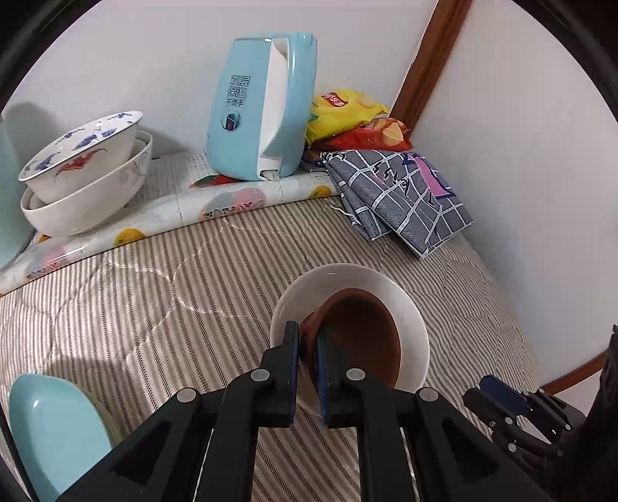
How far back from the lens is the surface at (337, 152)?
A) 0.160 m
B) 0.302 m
B) 0.302 m
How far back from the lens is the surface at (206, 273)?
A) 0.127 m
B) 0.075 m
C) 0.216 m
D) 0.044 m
C) 0.216 m
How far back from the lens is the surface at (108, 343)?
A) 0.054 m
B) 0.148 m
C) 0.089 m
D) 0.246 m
B) 0.148 m
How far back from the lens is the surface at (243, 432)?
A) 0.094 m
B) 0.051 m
B) 0.051 m
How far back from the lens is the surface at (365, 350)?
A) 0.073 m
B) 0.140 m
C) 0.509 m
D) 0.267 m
B) 0.140 m
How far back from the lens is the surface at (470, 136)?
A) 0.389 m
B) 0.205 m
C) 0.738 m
A) 0.389 m
